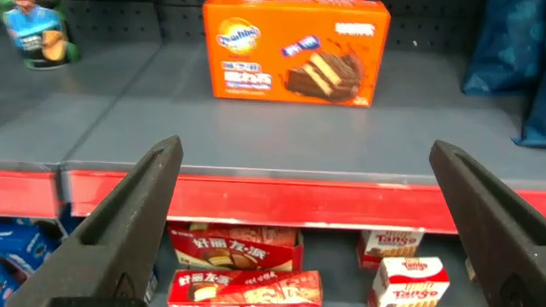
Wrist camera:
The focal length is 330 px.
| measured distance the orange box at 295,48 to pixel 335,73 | 5.3 cm |
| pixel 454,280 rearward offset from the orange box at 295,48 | 27.1 cm |
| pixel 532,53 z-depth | 35.7 cm |
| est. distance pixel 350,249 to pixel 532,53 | 45.8 cm |
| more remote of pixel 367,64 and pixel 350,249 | Pixel 350,249 |
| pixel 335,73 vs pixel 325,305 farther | Pixel 325,305 |
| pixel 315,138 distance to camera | 32.8 cm |
